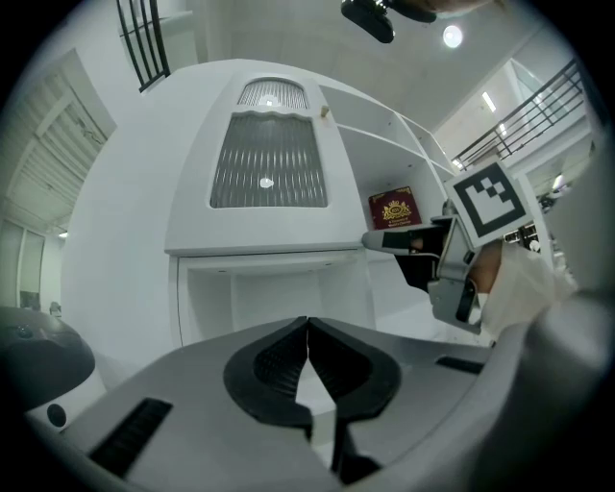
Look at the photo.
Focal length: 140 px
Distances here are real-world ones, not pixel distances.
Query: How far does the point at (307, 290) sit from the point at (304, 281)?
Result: ~31 mm
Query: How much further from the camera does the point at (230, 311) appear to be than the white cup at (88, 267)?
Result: There isn't a white cup in this view.
